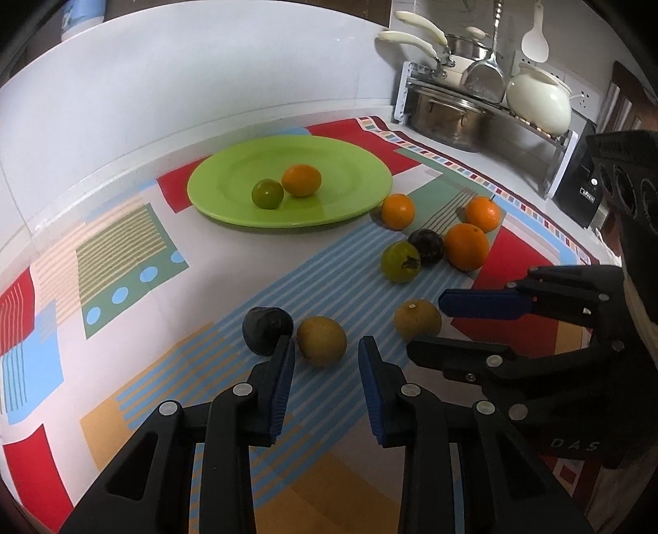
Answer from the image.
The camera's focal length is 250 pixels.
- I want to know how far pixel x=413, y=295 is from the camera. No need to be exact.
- approximately 17 centimeters
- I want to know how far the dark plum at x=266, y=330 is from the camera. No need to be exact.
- approximately 12 centimeters
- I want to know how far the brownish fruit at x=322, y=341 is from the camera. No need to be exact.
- approximately 12 centimeters
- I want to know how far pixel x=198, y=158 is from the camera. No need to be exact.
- approximately 27 centimeters
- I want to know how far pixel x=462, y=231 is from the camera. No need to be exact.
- approximately 18 centimeters
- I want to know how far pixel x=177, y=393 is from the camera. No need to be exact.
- approximately 11 centimeters
